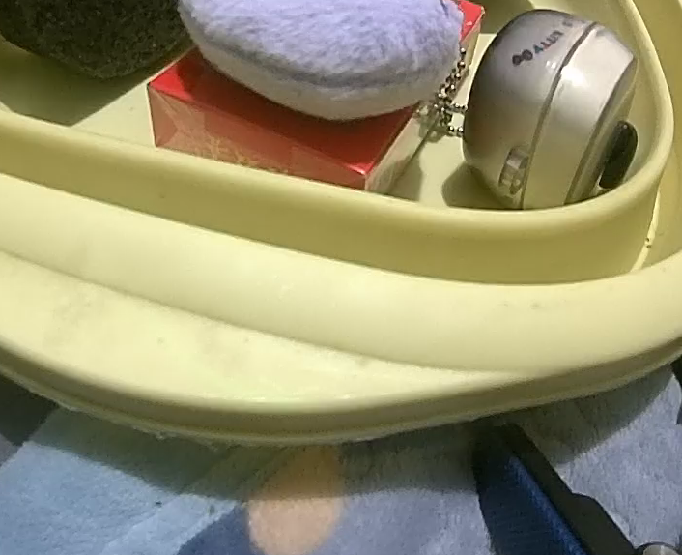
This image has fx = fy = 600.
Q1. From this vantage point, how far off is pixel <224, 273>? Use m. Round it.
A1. 0.07m

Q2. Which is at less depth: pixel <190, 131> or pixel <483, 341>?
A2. pixel <483, 341>

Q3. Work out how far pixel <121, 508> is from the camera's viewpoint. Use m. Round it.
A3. 0.09m

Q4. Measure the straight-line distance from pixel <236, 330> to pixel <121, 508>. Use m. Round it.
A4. 0.04m

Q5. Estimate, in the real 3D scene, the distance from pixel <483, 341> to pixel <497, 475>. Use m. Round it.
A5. 0.04m

